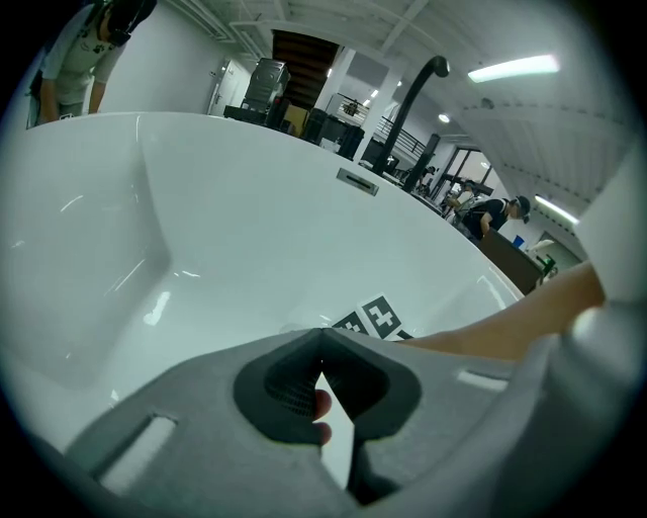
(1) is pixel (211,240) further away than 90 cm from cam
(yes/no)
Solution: no
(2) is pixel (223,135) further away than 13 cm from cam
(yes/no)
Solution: yes
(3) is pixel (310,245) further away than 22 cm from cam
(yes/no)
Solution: yes
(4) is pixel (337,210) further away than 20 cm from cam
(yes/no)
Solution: yes
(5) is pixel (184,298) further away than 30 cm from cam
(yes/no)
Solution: yes
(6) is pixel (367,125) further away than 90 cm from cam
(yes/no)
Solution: yes
